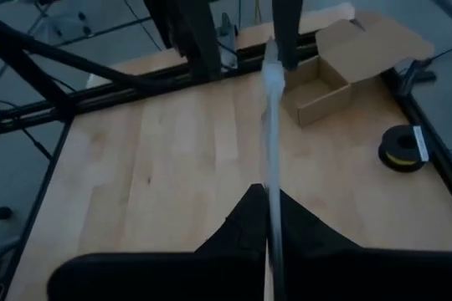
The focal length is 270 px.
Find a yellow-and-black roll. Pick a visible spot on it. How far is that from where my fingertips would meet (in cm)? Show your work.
Where the fingertips would meet: at (262, 197), depth ~ 10.9 cm
Yellow-and-black roll: at (398, 153), depth ~ 39.9 cm
Ahead = object depth - fingertip depth = 39.9 - 10.9 = 29.0 cm
Right of the fingertips ~ 23.0 cm
Down from the fingertips ~ -1.5 cm
Total distance = sqrt(ahead**2 + right**2 + down**2) = sqrt(29.0**2 + 23.0**2 + (-1.5)**2) = 37.0 cm
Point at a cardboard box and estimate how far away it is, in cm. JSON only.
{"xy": [363, 45], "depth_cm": 49.7}
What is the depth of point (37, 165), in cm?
164.2
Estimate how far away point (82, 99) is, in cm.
69.6
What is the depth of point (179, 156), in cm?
53.4
